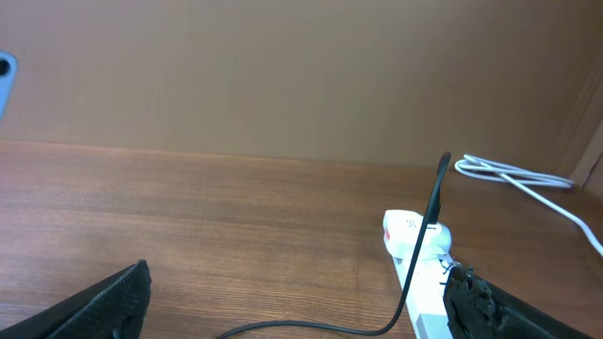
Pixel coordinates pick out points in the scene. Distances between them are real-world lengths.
spatial distance pixel (236, 105) to pixel (239, 64):
7.9 cm
pixel (239, 64) farther than pixel (55, 315) by:
50.5 cm
nearer to lens (pixel (496, 74) / pixel (17, 226)):
Pixel (17, 226)
depth at pixel (236, 105):
60.0 cm
pixel (164, 314) z-depth:
29.0 cm
